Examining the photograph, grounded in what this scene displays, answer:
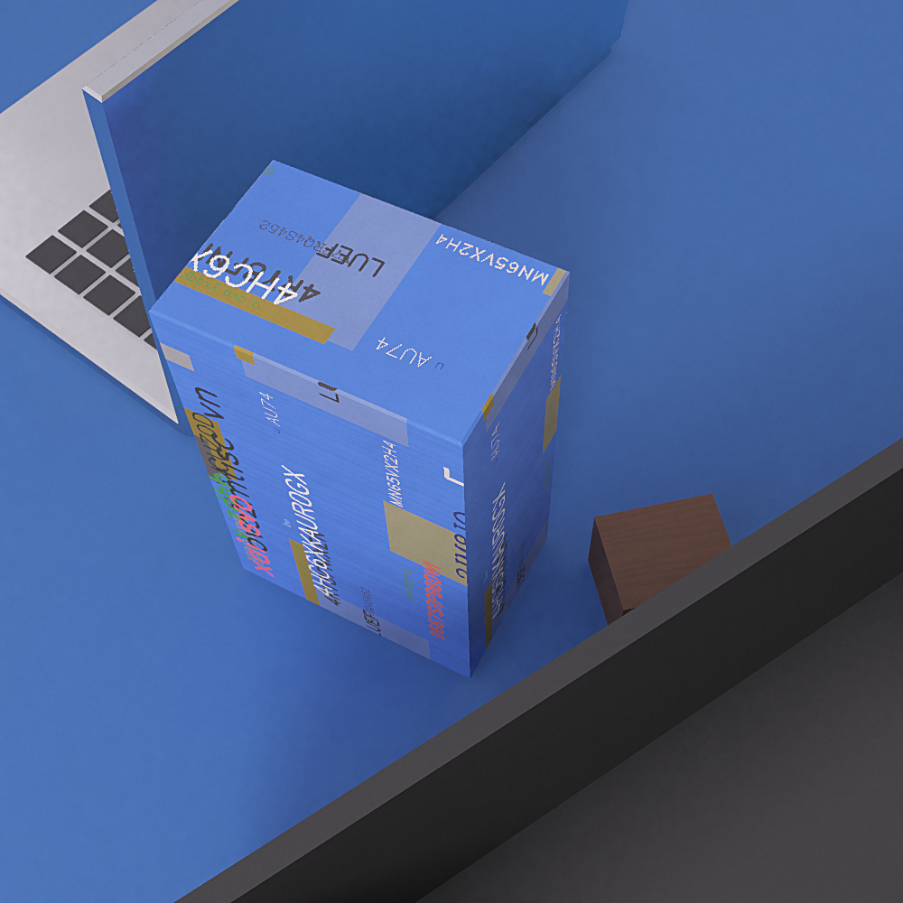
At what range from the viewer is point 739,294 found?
21.43 inches

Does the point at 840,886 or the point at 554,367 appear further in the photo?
the point at 840,886

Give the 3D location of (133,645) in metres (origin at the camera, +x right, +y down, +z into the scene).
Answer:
(-0.119, 0.072, 0.463)

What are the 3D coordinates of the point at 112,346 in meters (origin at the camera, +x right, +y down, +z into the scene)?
(-0.143, -0.044, 0.523)

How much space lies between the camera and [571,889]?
16.10 inches

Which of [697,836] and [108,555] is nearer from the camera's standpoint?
[697,836]

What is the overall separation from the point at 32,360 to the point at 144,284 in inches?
5.64

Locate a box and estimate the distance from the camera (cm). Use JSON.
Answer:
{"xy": [372, 406], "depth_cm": 32.4}

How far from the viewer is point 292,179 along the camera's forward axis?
36.8 cm

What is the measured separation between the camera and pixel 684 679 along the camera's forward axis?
0.394 metres

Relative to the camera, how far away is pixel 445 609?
0.410m

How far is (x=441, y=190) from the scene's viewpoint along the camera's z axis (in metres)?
0.557

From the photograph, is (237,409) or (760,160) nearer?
(237,409)

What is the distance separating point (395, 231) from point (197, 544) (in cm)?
18.3

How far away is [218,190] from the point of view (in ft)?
1.348

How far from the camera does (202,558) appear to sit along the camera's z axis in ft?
1.579

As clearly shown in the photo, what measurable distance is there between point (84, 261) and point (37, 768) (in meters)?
0.225

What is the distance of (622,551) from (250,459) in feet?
0.453
